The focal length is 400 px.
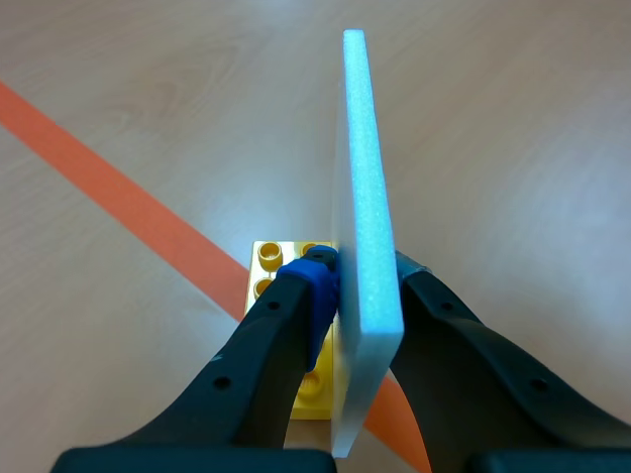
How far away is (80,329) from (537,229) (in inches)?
8.36

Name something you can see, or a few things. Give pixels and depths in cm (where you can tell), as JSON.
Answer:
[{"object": "yellow studded brick", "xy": [275, 264]}, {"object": "card", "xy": [364, 208], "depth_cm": 7.5}]

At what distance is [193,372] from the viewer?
5.96 inches

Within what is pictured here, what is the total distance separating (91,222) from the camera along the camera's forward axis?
0.189 m

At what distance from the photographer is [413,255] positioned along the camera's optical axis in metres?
0.183

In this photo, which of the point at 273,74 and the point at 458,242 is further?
the point at 273,74

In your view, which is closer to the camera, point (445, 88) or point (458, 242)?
point (458, 242)

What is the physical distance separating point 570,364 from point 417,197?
10.0 cm

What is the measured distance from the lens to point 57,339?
0.516 feet

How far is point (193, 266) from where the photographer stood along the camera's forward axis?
177 millimetres

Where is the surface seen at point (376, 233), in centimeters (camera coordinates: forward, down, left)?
(7.2, -0.1, -1.1)

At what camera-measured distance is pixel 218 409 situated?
5.9 cm

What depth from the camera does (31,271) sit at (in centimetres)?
17.4

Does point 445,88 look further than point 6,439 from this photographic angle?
Yes

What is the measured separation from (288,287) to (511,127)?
0.201 metres

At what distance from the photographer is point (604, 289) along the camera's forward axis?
176 millimetres

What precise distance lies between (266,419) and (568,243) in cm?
18.0

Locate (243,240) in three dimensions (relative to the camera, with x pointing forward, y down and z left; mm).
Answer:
(186, 2, 33)
